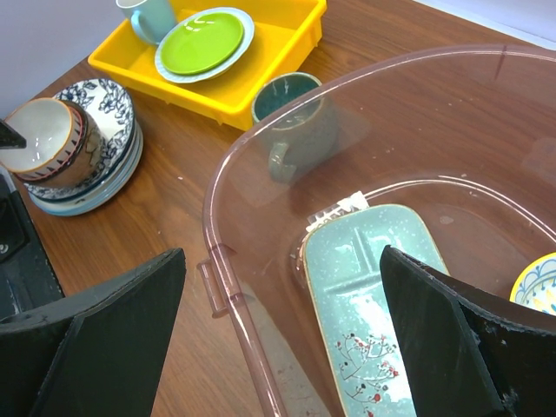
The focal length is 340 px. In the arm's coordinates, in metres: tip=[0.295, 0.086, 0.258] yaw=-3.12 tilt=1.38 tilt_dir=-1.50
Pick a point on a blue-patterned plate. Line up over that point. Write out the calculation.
Blue-patterned plate: pixel (344, 248)
Going straight down, the gripper lands at: (338, 335)
Gap right in the image ~ 0.014 m
Gap up in the image ~ 0.093 m
Image right, in the arm's axes = (cos(yaw), sin(yaw)) = (cos(-3.12), sin(-3.12)) = (-1.000, -0.022)
Image up, in the arm's axes = (-sin(yaw), cos(yaw)) = (0.022, -1.000)
Move = gap right * image right + gap up * image up = 0.014 * (-1.000, -0.022) + 0.093 * (0.022, -1.000) = (-0.012, -0.093) m
Goal = tip + move = (0.295, 0.086) + (-0.012, -0.093) = (0.283, -0.007) m
Distance to move = sqrt((-0.012)**2 + (-0.093)**2) = 0.094 m
Lined up already (within 0.02 m)? 0.094 >= 0.02, so no
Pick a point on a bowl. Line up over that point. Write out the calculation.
Bowl: pixel (533, 291)
Going straight down, the gripper lands at: (338, 335)
Gap right in the image ~ 0.173 m
Gap up in the image ~ 0.023 m
Image right, in the arm's axes = (cos(yaw), sin(yaw)) = (cos(-3.12), sin(-3.12)) = (-1.000, -0.022)
Image up, in the arm's axes = (-sin(yaw), cos(yaw)) = (0.022, -1.000)
Move = gap right * image right + gap up * image up = 0.173 * (-1.000, -0.022) + 0.023 * (0.022, -1.000) = (-0.172, -0.027) m
Goal = tip + move = (0.295, 0.086) + (-0.172, -0.027) = (0.123, 0.059) m
Distance to move = sqrt((-0.172)**2 + (-0.027)**2) = 0.174 m
Lined up already (within 0.02 m)? 0.174 >= 0.02, so no
